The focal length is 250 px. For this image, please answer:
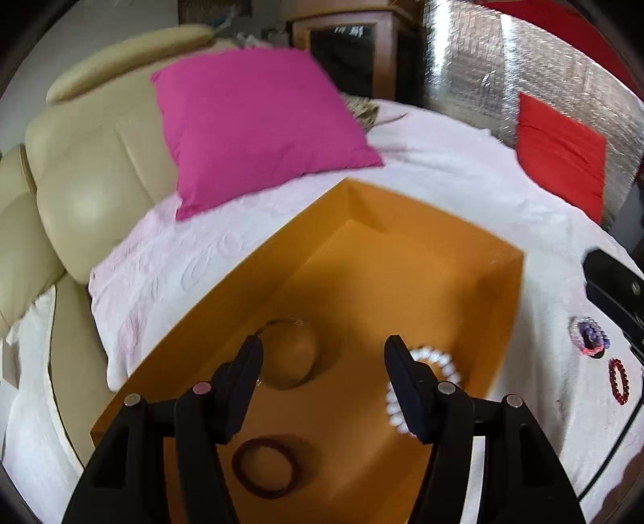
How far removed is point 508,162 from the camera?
16.62 inches

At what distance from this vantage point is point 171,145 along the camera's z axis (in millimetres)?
318

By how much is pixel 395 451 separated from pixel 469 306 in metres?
0.146

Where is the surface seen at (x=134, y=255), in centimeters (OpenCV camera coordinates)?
(-30.5, -3.3, 31.6)

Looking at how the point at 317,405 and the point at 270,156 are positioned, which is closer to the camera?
the point at 317,405

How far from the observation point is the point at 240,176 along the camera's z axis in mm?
348

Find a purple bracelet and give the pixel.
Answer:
[590,336]

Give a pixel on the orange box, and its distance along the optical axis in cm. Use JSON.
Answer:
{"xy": [402, 258], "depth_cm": 25.1}

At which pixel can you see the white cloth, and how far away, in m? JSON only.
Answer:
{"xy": [462, 181], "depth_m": 0.411}

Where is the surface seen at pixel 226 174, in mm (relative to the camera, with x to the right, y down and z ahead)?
(-146, -156, 336)

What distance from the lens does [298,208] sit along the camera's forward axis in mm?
347

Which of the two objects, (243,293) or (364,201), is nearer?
(243,293)

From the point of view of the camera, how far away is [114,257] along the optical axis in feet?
1.039

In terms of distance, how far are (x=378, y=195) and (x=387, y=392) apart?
0.619 ft

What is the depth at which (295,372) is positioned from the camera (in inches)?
7.28

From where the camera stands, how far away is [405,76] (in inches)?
26.27

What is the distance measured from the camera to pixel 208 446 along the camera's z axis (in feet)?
0.154

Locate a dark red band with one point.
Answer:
(265,467)

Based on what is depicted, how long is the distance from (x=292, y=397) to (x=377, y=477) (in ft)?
0.298

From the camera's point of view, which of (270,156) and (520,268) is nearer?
(520,268)

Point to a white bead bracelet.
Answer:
[447, 369]

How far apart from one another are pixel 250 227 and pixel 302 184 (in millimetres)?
127

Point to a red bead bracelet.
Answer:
(618,380)
